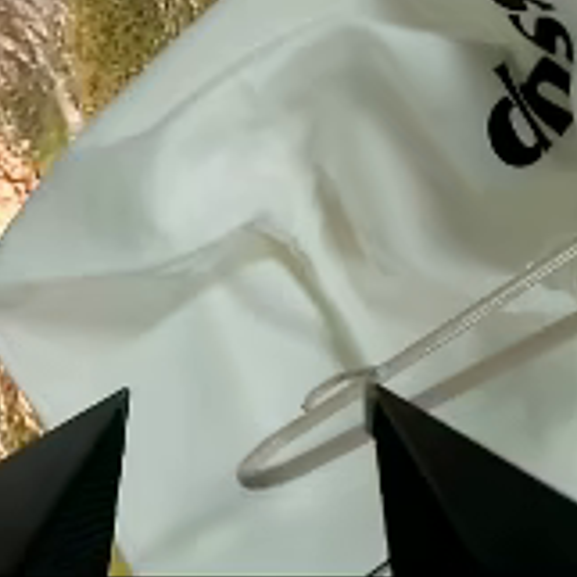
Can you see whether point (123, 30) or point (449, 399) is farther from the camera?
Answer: point (449, 399)
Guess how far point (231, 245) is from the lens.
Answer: 404 millimeters
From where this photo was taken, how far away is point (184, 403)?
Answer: 392 millimeters
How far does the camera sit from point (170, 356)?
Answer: 389 millimeters
